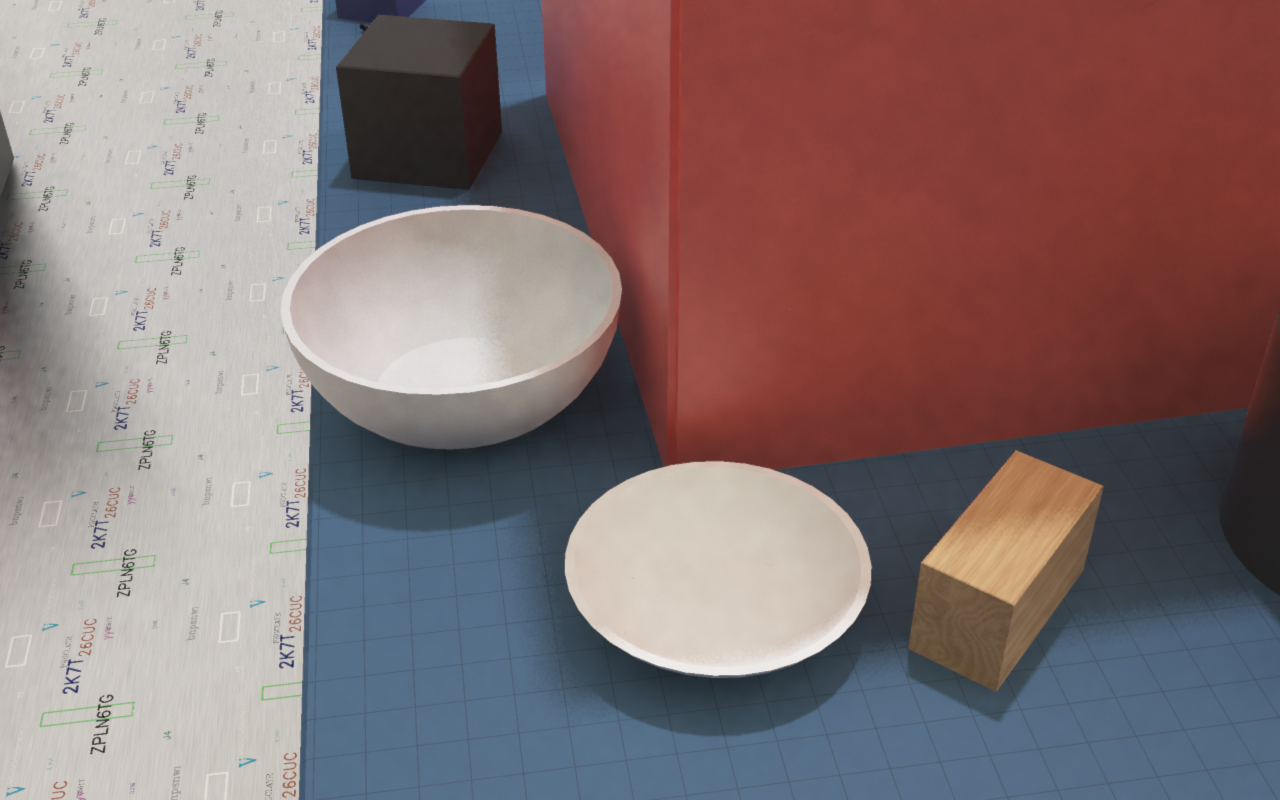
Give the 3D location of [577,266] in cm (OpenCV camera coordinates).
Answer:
(-2.3, -4.9, 54.5)

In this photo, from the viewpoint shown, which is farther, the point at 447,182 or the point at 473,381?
the point at 447,182

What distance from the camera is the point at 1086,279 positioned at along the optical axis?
1.590 ft

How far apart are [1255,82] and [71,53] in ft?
7.82

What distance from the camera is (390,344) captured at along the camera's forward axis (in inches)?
21.77

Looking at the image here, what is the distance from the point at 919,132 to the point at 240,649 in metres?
1.14

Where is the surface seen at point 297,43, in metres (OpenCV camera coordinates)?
(-0.576, -0.599, 2.519)

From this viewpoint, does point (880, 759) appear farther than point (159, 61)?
No

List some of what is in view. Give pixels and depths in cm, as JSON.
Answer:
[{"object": "bowl", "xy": [718, 569], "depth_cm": 46.5}]

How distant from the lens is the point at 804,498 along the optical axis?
47.2 centimetres

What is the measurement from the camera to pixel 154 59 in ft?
8.11

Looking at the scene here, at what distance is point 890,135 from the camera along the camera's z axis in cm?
43.8

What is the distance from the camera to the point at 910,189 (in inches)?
17.74

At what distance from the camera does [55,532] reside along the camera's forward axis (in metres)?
1.57

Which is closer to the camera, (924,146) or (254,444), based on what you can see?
(924,146)

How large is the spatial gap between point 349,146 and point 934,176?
0.30 m

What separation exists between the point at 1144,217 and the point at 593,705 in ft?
0.76

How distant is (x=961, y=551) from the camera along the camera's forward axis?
1.395 ft
